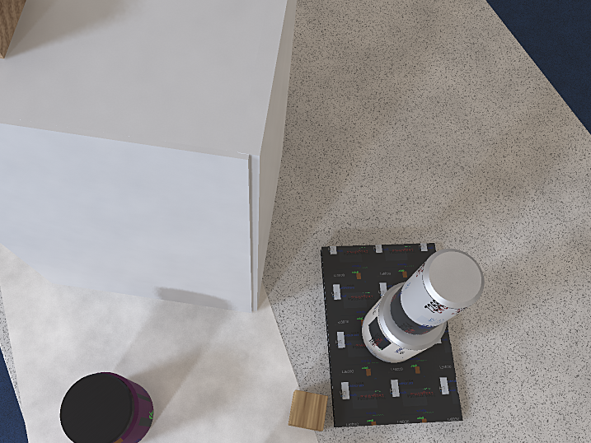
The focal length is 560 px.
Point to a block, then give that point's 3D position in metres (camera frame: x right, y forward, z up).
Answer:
(307, 410), at (0.014, 0.643, -0.215)

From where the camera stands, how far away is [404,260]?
2.436 ft

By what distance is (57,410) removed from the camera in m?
0.660

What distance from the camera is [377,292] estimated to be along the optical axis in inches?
28.52

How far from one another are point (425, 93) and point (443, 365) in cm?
40.4

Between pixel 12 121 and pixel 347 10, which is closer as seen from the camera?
pixel 12 121

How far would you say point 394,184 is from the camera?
2.617ft

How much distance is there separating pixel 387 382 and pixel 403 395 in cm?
2.3

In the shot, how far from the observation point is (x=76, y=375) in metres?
0.675

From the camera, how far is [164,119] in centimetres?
33.2

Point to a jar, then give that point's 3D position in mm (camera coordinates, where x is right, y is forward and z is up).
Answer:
(105, 412), at (-187, 554, -189)

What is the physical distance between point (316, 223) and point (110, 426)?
362 millimetres

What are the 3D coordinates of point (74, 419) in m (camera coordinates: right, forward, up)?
(-0.217, 0.550, -0.195)

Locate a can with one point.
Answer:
(437, 291)

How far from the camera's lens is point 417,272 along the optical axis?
1.672 feet

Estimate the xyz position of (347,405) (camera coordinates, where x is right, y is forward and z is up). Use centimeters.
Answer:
(6.2, 67.1, -21.8)

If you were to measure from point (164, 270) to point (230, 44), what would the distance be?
0.294m

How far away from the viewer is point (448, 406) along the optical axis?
679mm

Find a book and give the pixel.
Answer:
(350,360)
